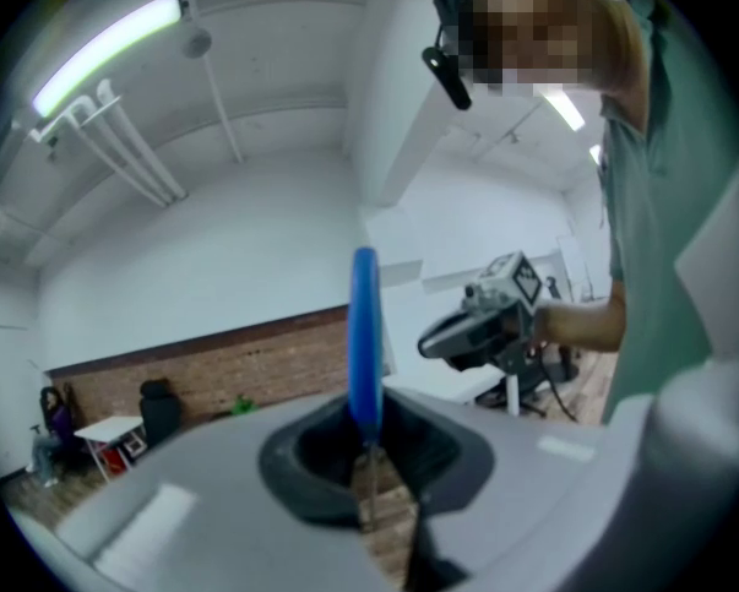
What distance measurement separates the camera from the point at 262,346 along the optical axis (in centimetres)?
134.4

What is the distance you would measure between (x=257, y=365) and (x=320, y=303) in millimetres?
734

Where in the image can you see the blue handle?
(365, 337)

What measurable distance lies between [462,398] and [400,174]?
1.43 metres

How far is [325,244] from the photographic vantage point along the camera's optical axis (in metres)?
1.46

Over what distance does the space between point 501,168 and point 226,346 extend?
4424 mm

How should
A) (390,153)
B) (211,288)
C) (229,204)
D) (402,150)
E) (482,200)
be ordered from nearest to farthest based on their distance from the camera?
(402,150), (390,153), (211,288), (229,204), (482,200)

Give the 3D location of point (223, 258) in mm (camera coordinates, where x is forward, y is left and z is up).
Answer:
(1236, 1161, 305)

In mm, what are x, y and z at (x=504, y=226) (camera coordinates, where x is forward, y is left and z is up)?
(2080, -1809, 941)

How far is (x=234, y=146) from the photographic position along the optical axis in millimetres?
1139

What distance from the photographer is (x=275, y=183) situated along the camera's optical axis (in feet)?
4.67

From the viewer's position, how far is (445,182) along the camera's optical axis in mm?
1912

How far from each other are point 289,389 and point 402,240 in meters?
1.50

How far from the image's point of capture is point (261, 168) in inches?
55.41

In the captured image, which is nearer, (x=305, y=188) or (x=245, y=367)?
(x=245, y=367)

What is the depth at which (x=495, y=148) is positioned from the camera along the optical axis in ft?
6.71

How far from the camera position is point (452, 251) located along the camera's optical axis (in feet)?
5.76

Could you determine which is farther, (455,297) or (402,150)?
(455,297)
